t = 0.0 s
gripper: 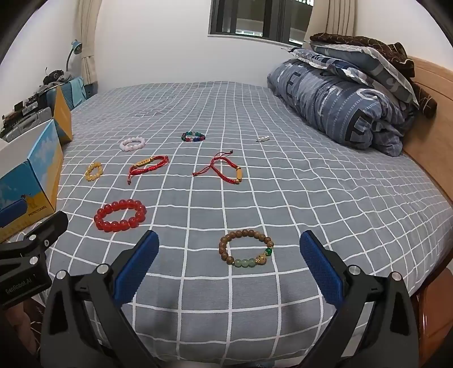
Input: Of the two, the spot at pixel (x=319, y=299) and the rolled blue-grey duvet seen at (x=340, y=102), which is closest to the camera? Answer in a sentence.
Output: The spot at pixel (x=319, y=299) is nearer.
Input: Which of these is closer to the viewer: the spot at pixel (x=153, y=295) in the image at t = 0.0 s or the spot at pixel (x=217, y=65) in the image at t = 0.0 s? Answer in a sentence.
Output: It looks like the spot at pixel (x=153, y=295) in the image at t = 0.0 s is nearer.
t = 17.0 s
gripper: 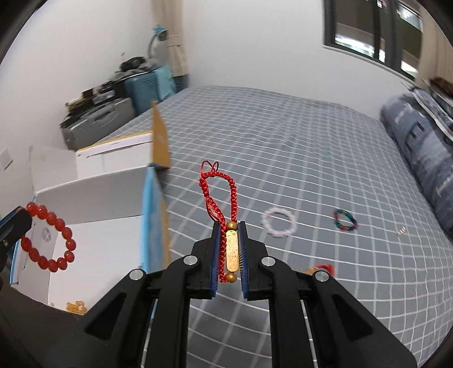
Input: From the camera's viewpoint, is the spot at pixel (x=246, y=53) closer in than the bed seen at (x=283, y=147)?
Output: No
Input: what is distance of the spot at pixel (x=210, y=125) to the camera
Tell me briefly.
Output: Estimated at 28.9 inches.
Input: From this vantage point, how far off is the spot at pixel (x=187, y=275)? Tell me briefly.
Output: Looks like 2.8 inches.
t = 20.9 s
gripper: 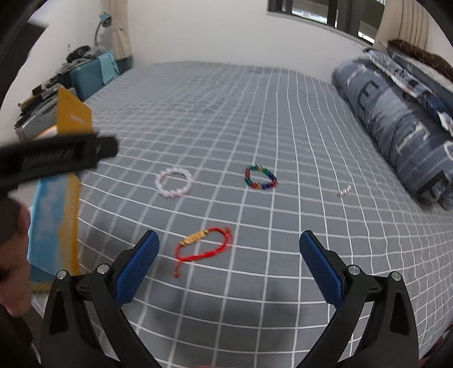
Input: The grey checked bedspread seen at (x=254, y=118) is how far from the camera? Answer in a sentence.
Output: I'd estimate 21.0 inches.
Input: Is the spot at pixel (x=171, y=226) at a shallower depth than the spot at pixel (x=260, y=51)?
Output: Yes
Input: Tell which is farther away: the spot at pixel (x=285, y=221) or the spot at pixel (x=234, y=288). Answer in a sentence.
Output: The spot at pixel (x=285, y=221) is the more distant one.
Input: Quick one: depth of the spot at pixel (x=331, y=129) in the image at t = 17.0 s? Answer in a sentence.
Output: It's 28.1 inches away.
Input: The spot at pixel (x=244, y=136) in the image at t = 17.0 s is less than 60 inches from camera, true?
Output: Yes
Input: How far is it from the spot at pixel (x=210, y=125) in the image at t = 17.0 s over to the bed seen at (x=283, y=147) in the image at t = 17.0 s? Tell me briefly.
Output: Around 13.4 inches.
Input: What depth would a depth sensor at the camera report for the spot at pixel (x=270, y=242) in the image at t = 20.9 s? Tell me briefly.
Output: Estimated at 9.6 inches.
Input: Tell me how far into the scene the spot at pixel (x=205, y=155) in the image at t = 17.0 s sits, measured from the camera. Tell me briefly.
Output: Depth: 21.2 inches.
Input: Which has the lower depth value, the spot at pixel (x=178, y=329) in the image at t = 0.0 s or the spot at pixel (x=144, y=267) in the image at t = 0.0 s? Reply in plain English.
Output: The spot at pixel (x=144, y=267) in the image at t = 0.0 s, it seems.
